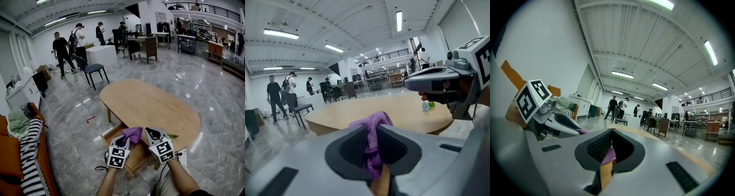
Find the distance between pixel (374, 57) and pixel (344, 29).
a. 2.80 metres
b. 1.26 metres
c. 1.88 metres
d. 4.18 metres

a

Going by depth from the camera, is pixel (395, 70) the nearer one relative to pixel (327, 44)?
a. No
b. Yes

a

Estimate the extra distance from the camera to pixel (308, 74) compared with pixel (435, 131).
a. 6.45 metres
b. 10.34 metres
c. 2.51 metres
d. 4.02 metres

d

